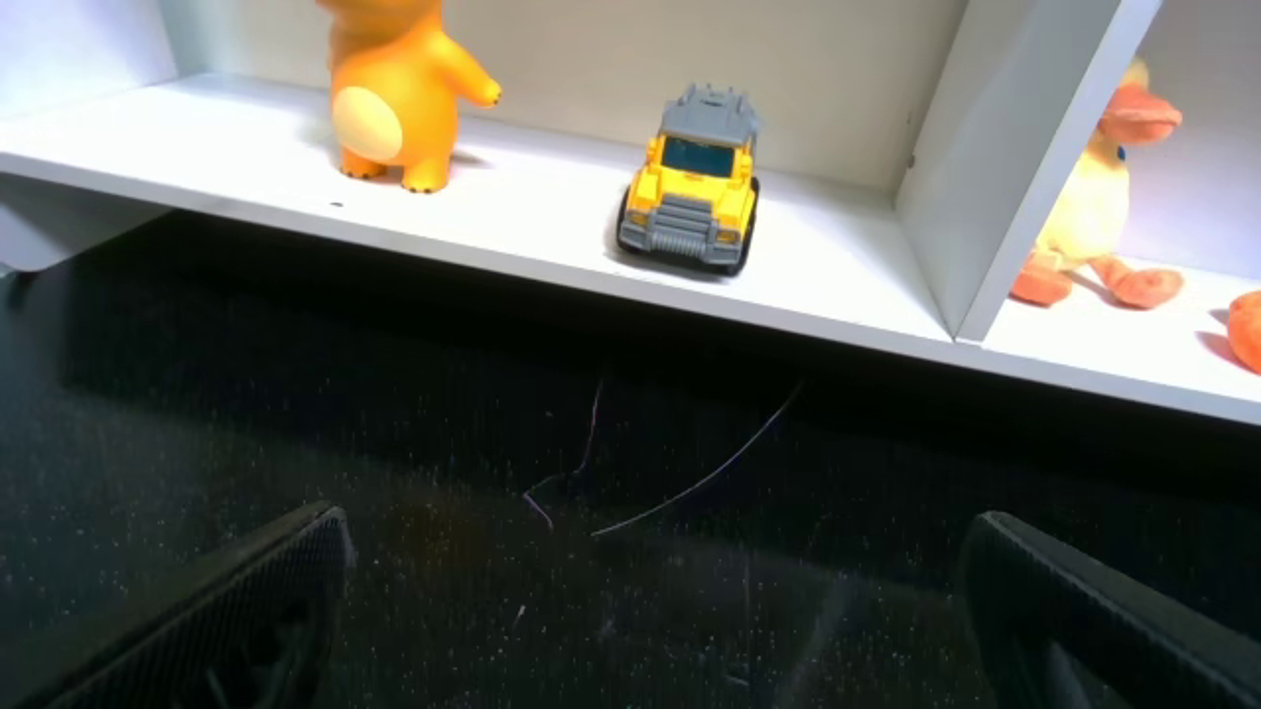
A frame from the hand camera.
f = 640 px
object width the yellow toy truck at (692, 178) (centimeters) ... 5.3
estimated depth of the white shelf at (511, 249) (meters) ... 0.305
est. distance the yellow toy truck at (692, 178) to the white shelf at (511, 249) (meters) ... 0.091
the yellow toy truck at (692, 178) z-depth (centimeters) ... 28.5
